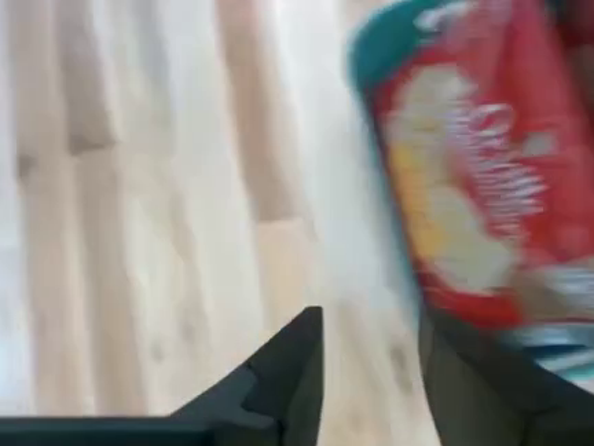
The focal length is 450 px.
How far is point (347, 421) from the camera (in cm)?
28.3
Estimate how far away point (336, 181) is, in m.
0.307
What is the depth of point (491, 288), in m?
0.219
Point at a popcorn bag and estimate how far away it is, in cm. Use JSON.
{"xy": [524, 247], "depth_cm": 20.9}
